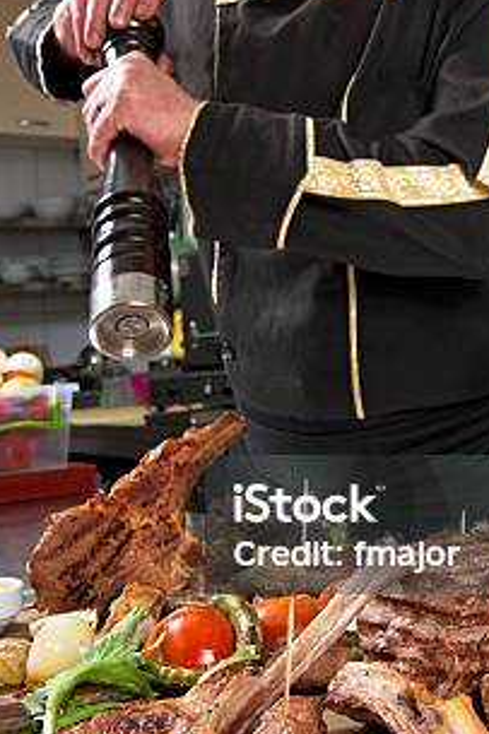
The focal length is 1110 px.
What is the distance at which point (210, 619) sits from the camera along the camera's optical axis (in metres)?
0.92

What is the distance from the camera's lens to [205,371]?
359 cm

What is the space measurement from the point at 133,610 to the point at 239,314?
57cm

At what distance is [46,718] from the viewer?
0.83 m

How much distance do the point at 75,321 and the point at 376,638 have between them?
5.31 meters

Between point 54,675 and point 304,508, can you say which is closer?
point 304,508

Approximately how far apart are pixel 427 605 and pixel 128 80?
1.77ft

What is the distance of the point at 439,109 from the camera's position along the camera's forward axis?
1.13m

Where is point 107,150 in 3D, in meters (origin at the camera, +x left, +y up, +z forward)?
(0.13, 0.20, 1.02)

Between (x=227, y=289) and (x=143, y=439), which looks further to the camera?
(x=143, y=439)

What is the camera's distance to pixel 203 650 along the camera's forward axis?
0.90m

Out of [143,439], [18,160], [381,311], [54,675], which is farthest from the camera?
[18,160]

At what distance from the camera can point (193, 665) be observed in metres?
0.89

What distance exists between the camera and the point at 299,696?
0.75 metres

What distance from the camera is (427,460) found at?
1.11 meters

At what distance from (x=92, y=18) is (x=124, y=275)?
0.45 m

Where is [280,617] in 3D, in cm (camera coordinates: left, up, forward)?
(-3, -20, 89)

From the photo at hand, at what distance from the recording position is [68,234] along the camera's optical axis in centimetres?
594

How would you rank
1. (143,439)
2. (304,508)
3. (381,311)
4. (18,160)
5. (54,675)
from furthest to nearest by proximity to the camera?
1. (18,160)
2. (143,439)
3. (381,311)
4. (54,675)
5. (304,508)

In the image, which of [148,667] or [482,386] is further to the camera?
[482,386]

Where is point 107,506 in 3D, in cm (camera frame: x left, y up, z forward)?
(14, -14, 114)

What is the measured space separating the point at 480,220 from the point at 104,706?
1.89ft

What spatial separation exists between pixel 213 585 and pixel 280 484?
222 millimetres
